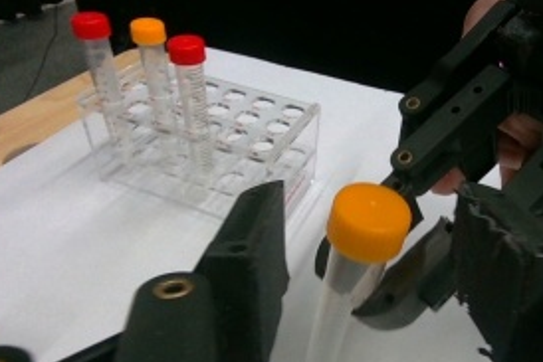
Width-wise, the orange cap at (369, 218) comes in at 2 centimetres.
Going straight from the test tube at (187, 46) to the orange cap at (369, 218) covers 19 centimetres.
